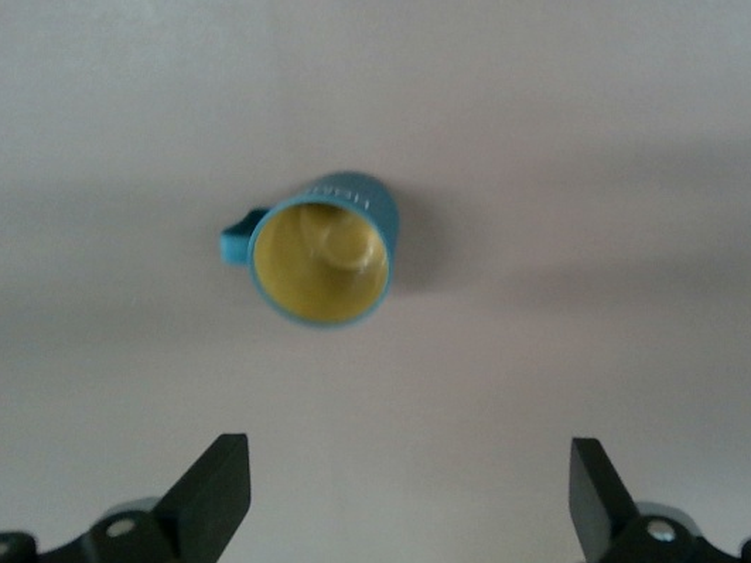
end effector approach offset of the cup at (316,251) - 252 mm
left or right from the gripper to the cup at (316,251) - Left
